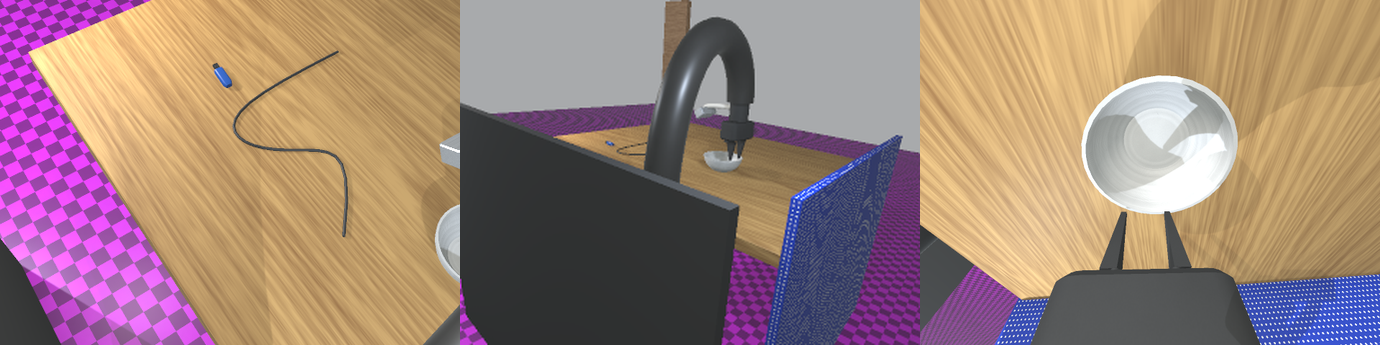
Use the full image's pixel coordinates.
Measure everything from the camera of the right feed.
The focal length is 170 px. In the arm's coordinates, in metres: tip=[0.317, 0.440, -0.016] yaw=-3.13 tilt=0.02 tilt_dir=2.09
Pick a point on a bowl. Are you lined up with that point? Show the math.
Bowl: at (1159, 145)
Where the gripper would land: (1145, 201)
Offset right in the image ≈ 0.015 m
Offset up in the image ≈ 0.049 m
Image right, in the arm's axes = (cos(yaw), sin(yaw)) = (cos(-3.13), sin(-3.13)) = (-1.000, -0.012)
Image up, in the arm's axes = (-sin(yaw), cos(yaw)) = (0.012, -1.000)
Move = offset right × image right + offset up × image up = 0.015 × (-1.000, -0.012) + 0.049 × (0.012, -1.000) = (-0.014, -0.049) m
Target = tip + move = (0.317, 0.440) + (-0.014, -0.049) = (0.303, 0.391) m
Length of the move = √((-0.014)² + (-0.049)²) = 0.051 m
Lined up (within 0.02 m)? 0.051 ≥ 0.02, so no
